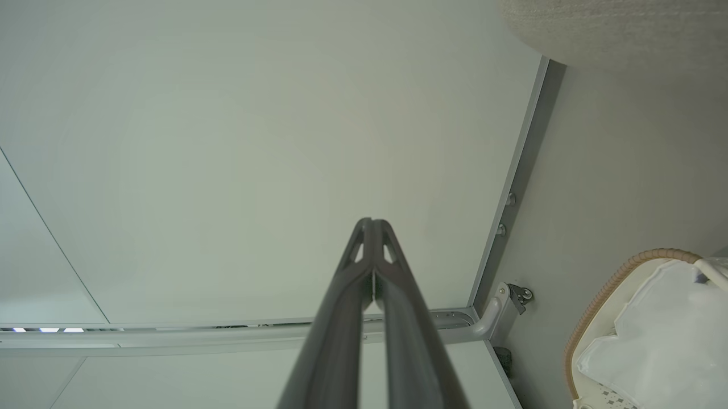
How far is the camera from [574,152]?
0.59 metres

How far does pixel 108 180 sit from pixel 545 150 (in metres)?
1.02

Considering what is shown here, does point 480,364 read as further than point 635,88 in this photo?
Yes

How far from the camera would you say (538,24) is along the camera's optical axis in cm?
24.4

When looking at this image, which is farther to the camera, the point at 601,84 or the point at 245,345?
the point at 245,345

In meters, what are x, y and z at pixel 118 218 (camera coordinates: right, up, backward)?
(-0.590, -0.037, -0.655)

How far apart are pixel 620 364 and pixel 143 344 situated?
1067mm

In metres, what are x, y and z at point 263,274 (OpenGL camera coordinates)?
(-0.284, -0.204, -0.791)

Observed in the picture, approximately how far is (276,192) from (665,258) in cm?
67.2

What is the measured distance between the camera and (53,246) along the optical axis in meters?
0.66

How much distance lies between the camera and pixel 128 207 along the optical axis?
0.64 metres

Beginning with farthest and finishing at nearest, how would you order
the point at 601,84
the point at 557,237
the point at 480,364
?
the point at 480,364
the point at 557,237
the point at 601,84

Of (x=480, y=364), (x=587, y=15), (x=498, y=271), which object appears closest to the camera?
(x=587, y=15)

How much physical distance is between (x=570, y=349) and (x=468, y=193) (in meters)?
0.39

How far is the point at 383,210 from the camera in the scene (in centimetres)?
72.8

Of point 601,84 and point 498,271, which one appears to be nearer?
point 601,84

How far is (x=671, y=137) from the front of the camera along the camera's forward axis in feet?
1.30

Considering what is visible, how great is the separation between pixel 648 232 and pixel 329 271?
690mm

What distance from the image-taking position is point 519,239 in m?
0.78

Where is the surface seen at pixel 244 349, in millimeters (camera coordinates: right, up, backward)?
(-327, -402, -759)

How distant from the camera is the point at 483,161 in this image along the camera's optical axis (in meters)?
0.68

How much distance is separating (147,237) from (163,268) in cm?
10.8

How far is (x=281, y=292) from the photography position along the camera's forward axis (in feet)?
2.73
